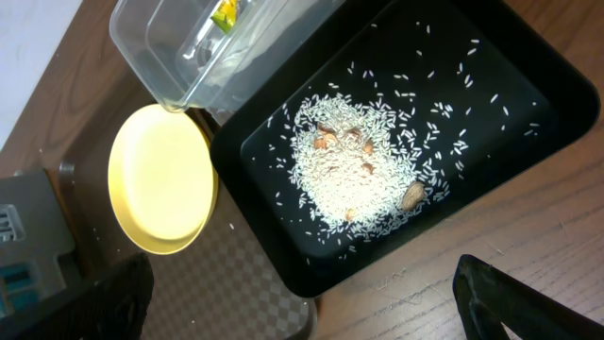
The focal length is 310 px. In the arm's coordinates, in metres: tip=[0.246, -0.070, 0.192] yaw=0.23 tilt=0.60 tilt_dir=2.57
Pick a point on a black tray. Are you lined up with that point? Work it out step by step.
Black tray: pixel (372, 36)
Where the gripper would land if lowered vertically: (395, 204)
Gap right in the picture ≈ -0.021 m
Gap up in the picture ≈ 0.155 m
Picture right, in the arm's axes = (cos(yaw), sin(yaw)) = (cos(0.23), sin(0.23)) = (0.974, 0.228)
Picture up, in the arm's axes = (-sin(yaw), cos(yaw)) = (-0.228, 0.974)
Move = gap right × picture right + gap up × picture up = -0.021 × (0.974, 0.228) + 0.155 × (-0.228, 0.974) = (-0.056, 0.146) m
Goal = tip + move = (0.246, -0.070) + (-0.056, 0.146) = (0.190, 0.076) m
Length of the move = √((-0.056)² + 0.146²) = 0.156 m
Lined up (within 0.02 m)? 0.156 ≥ 0.02, so no
